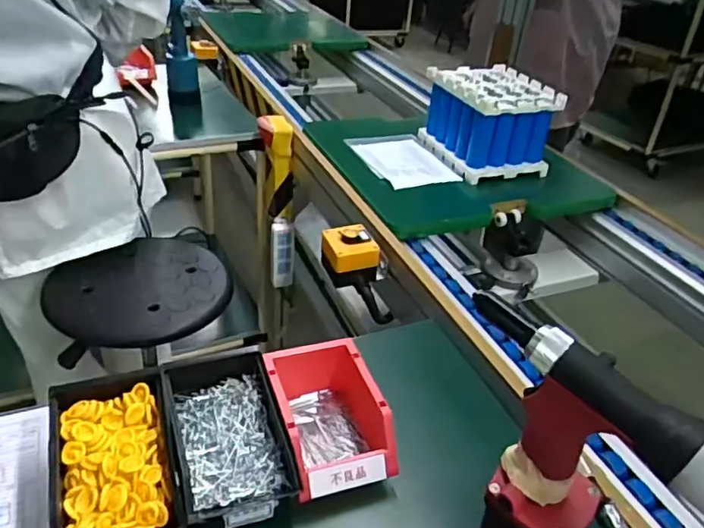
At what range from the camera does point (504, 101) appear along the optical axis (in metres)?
1.05

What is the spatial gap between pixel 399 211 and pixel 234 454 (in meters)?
0.59

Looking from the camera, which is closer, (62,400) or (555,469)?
(555,469)

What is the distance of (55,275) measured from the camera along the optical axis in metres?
1.03

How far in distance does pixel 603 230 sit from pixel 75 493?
94.4cm

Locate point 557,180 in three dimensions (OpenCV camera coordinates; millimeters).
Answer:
(412, -168, 1187)

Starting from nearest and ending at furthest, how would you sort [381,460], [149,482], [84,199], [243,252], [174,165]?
[149,482], [381,460], [84,199], [243,252], [174,165]

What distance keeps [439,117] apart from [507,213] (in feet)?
0.86

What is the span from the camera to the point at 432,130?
1.22m

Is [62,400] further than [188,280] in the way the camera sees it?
No

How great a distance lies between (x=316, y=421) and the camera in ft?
2.15

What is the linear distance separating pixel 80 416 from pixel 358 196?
625 mm

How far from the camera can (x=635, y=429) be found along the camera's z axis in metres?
0.41

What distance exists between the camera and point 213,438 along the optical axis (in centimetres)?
59.2

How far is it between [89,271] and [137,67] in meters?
0.71

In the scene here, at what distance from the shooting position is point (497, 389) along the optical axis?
732mm

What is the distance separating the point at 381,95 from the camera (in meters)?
1.88

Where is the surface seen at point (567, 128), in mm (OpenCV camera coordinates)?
(640, -402, 1757)

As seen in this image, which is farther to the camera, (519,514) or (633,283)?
(633,283)

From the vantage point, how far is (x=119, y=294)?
1004 millimetres

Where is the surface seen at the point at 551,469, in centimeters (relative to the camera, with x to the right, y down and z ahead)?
(15.6, 16.1, 46.5)

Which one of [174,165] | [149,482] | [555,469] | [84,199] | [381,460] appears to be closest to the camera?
[555,469]

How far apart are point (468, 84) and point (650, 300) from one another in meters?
0.51
